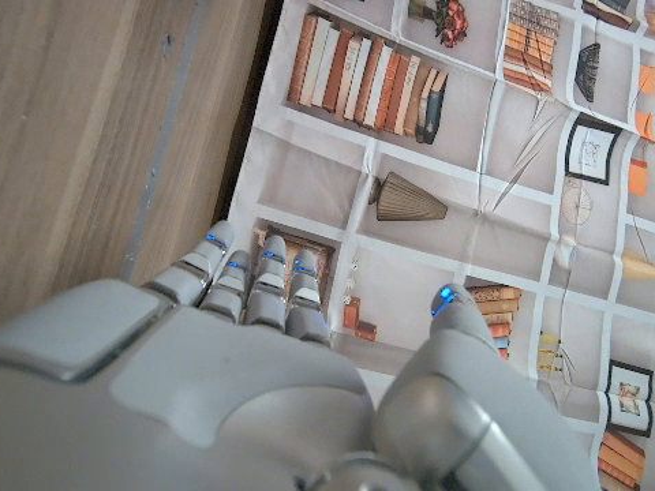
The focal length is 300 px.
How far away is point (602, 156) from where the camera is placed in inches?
22.87

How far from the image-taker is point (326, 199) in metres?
0.482

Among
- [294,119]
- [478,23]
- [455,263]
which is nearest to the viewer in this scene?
[294,119]

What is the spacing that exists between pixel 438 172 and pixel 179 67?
1.345ft

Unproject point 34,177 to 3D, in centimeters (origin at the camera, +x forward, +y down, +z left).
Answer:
(13.2, -2.7, 12.9)

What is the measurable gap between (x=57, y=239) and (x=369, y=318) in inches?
15.84

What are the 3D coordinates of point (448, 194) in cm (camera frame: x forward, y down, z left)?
(51.5, -7.9, -20.3)

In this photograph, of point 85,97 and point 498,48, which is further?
point 498,48

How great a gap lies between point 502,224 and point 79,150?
57.1 centimetres

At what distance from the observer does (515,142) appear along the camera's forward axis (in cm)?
54.8

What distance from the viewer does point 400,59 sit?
51.3cm

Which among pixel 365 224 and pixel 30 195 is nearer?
pixel 30 195

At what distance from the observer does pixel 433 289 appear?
506 millimetres

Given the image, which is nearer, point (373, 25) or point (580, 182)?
point (373, 25)

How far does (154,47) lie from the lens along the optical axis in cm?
20.2

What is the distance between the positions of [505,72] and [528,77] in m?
0.048

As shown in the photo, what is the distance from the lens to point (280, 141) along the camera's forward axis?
18.41 inches

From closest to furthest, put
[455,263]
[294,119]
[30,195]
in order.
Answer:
[30,195] < [294,119] < [455,263]

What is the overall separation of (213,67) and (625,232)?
734mm

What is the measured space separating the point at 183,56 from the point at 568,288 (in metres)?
0.655

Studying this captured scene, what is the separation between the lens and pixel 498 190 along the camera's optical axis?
0.534 m

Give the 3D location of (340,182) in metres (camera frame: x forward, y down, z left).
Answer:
(0.484, -0.093, -0.020)

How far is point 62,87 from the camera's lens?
136 mm
